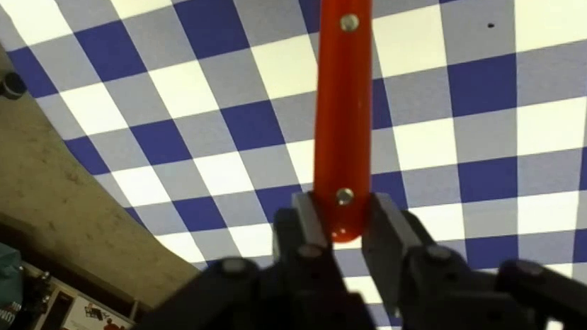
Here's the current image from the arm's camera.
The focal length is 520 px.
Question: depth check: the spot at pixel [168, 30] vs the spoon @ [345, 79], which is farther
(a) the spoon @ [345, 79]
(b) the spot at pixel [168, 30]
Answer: b

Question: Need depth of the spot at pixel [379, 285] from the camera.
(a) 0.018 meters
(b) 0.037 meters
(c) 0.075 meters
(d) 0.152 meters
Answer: d

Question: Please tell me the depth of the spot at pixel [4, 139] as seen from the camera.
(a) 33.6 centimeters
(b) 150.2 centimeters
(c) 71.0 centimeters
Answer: b

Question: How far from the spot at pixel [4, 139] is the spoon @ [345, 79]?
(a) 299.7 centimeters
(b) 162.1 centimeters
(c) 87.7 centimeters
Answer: b

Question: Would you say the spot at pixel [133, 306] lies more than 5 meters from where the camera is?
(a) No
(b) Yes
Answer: a

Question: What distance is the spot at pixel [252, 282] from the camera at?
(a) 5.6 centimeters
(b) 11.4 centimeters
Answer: b

